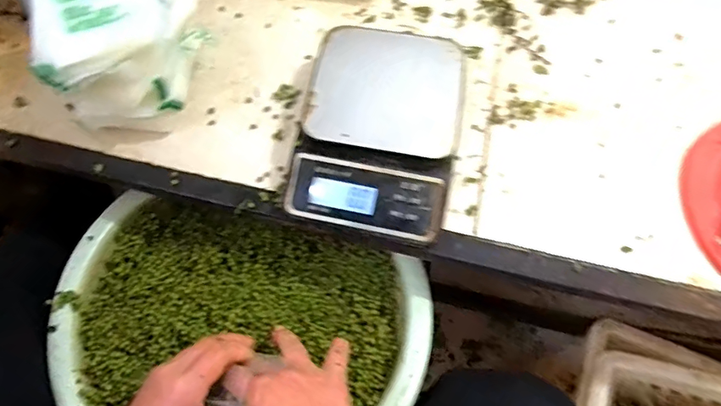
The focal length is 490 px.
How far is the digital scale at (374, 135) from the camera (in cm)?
48.8
